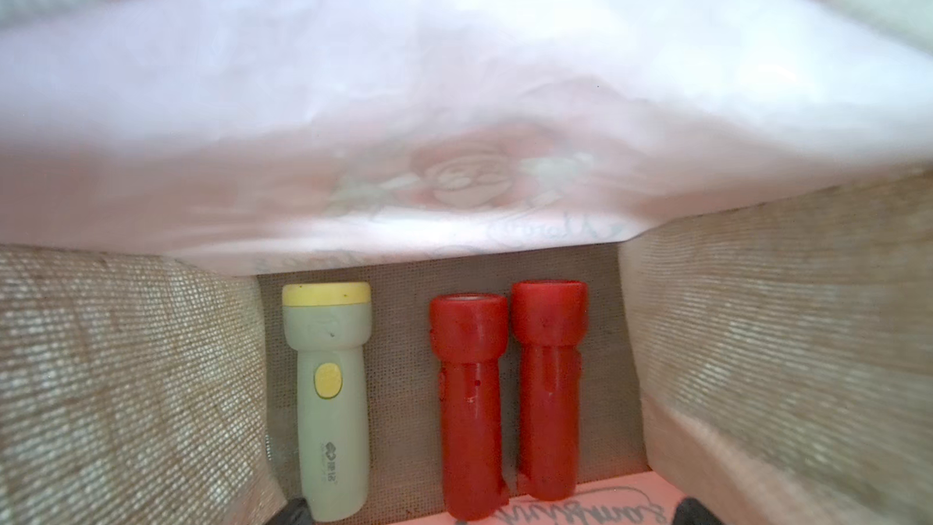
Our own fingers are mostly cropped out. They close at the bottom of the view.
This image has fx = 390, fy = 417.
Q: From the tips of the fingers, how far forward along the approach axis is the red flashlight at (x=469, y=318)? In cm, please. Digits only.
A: 11.9
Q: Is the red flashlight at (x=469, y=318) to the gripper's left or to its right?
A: left
